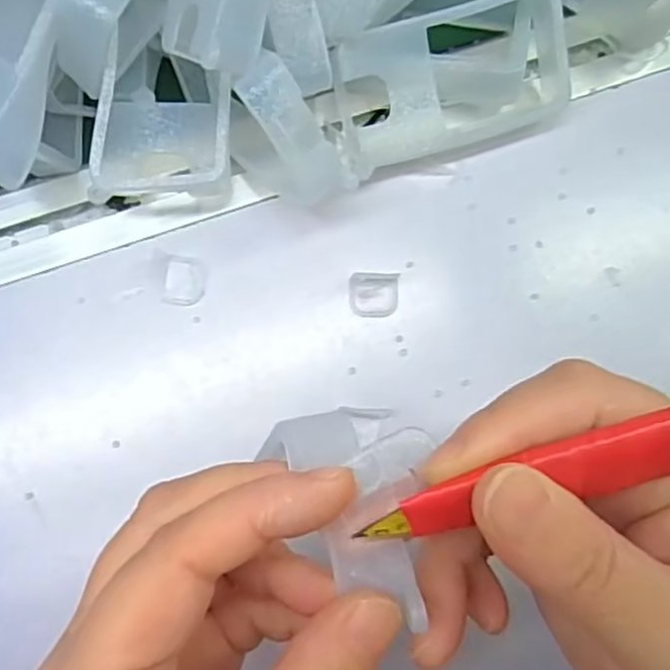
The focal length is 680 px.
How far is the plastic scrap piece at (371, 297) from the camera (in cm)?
28.2
